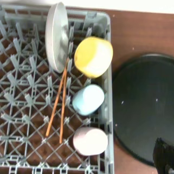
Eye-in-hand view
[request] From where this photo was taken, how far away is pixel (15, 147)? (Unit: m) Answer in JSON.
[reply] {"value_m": 0.460}
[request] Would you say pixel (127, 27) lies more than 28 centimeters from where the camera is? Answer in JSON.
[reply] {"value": true}
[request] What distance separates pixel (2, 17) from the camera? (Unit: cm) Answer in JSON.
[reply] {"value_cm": 52.1}
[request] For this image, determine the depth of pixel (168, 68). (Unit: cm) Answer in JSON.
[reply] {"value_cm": 62.6}
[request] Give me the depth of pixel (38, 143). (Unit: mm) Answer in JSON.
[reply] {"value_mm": 479}
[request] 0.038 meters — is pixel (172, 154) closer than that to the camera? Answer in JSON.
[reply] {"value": false}
